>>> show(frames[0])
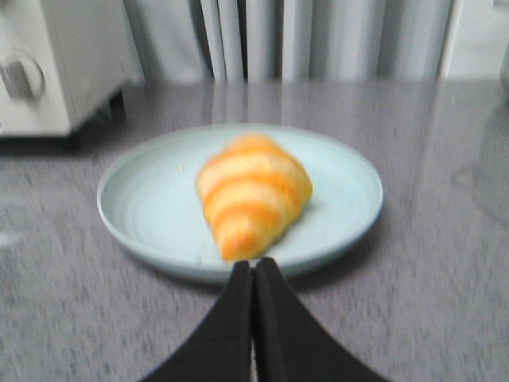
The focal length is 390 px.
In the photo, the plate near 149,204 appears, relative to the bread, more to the left.
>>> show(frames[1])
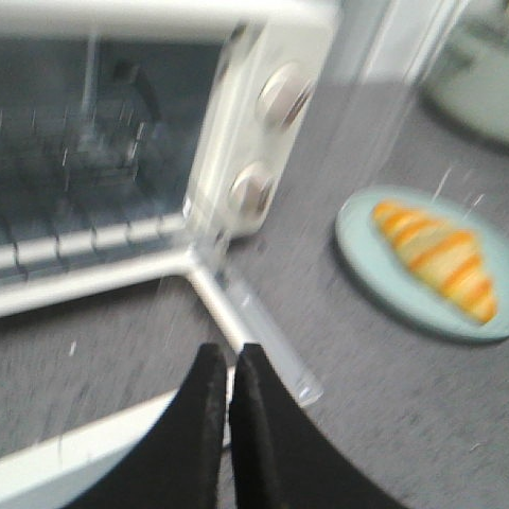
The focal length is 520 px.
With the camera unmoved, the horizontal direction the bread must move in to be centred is left.
